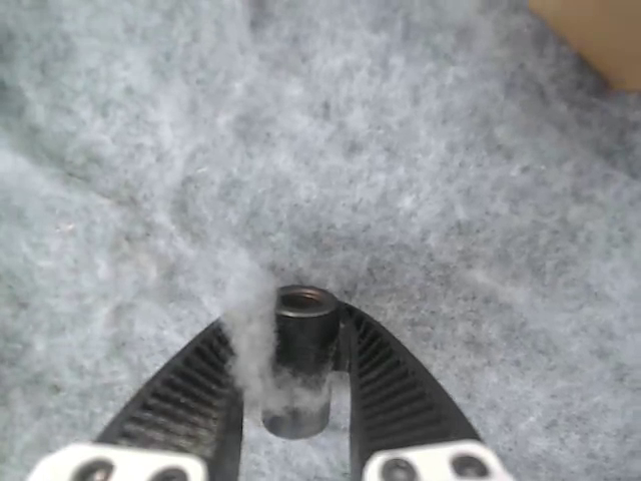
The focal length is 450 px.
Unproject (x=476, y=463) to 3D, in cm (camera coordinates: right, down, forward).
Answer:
(2.3, 3.5, 7.2)

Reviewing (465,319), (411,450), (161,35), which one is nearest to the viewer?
(411,450)

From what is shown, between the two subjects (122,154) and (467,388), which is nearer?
(122,154)

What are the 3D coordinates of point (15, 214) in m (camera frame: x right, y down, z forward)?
(-0.079, -0.007, 0.113)

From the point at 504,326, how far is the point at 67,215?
4.67 inches

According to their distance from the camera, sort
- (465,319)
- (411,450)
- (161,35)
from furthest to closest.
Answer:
(465,319), (161,35), (411,450)

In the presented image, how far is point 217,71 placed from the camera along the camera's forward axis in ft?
0.348

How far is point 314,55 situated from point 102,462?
0.297 ft

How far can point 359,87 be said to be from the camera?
0.107m

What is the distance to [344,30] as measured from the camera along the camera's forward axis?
0.342 ft

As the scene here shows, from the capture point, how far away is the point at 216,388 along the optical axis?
0.306 ft

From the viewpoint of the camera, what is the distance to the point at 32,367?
4.89 inches

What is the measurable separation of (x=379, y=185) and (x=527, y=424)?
0.085 meters

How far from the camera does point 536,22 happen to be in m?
0.105

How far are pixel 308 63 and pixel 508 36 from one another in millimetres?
47

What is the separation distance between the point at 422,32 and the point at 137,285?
94 mm

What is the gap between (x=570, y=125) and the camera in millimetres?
111

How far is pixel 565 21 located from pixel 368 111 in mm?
47

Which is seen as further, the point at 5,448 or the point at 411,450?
the point at 5,448

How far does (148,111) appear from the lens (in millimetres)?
108

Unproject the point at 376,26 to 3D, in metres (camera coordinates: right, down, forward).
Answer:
(0.010, -0.049, 0.104)

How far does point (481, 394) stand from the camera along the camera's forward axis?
13.2 cm
